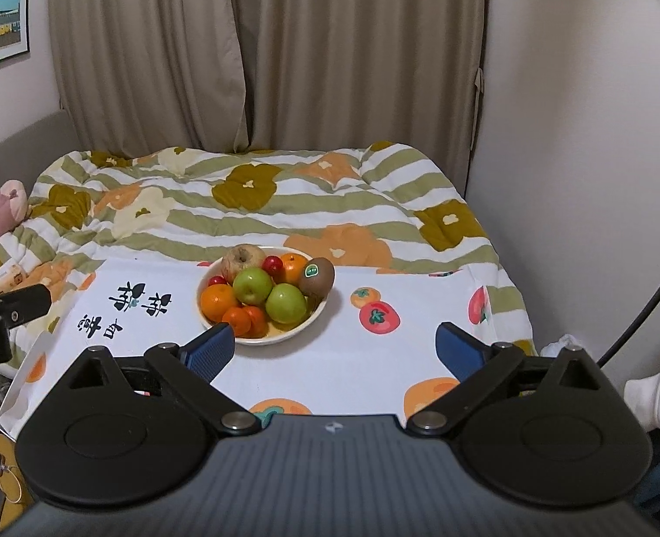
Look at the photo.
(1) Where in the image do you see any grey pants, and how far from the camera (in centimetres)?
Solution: not found
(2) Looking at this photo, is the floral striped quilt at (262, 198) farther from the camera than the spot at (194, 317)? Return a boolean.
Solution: true
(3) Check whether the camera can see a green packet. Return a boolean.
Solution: false
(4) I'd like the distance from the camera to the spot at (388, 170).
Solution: about 116.7 centimetres
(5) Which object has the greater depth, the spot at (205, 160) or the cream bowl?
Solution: the spot at (205, 160)
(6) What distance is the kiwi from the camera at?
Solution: about 43.3 centimetres
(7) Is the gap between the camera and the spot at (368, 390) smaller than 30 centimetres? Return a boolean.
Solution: false
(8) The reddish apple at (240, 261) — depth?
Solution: about 46.5 centimetres
